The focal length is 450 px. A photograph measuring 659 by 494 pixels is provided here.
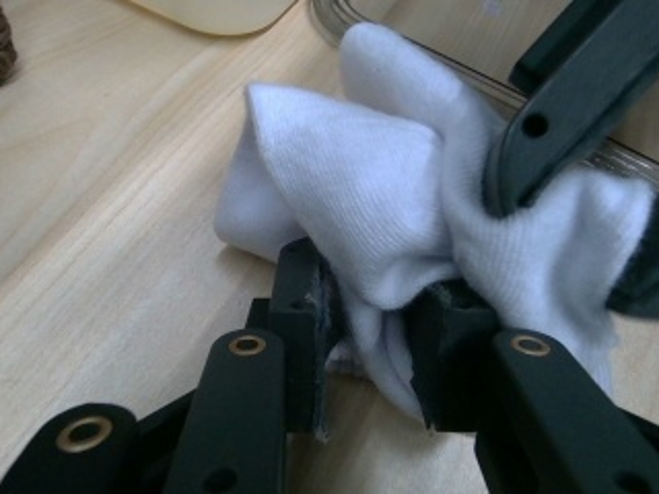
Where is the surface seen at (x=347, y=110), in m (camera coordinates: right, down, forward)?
(0.003, -0.022, 0.073)

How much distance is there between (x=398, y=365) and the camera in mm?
84

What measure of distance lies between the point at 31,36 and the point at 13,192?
0.208ft

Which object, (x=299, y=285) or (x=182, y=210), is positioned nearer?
(x=299, y=285)

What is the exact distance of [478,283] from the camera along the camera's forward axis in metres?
0.070

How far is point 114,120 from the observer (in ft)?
0.432

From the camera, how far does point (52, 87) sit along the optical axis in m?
0.134

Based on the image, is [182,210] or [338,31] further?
[338,31]

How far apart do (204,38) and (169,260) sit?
0.295ft

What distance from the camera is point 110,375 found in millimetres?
96

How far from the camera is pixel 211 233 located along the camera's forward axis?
119mm

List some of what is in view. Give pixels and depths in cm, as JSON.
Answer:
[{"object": "white sock", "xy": [379, 194], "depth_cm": 7.6}]

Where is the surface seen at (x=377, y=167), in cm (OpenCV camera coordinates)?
(0.8, -1.4, 7.6)

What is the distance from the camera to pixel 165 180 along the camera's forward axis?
12.5 cm

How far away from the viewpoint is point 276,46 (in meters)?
0.162

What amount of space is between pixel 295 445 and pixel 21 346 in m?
0.064

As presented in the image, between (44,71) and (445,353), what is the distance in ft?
0.473

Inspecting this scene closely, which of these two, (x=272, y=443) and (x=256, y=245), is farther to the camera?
(x=256, y=245)
